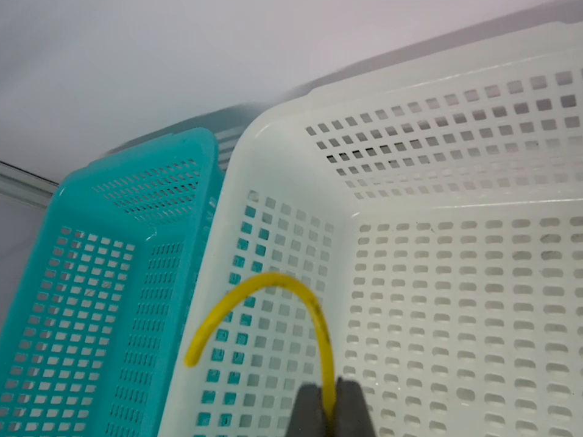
The spot at pixel (320,258) is at a depth of 0.306 m.
The spot at pixel (519,54) has a depth from the camera of 0.171 m.
In the real scene, the spot at pixel (121,2) and the spot at pixel (571,400) are separated by 0.324 m, point to point.
Between the spot at pixel (5,50) and the spot at pixel (121,2), the more distant from the lens is the spot at pixel (5,50).
The estimated depth of the spot at pixel (267,70) from the camera is 0.281 m.
A string stretched from the spot at pixel (503,199) to the spot at pixel (320,258) would measure 0.131 m.
The spot at pixel (503,199) has a depth from the camera of 0.248 m.
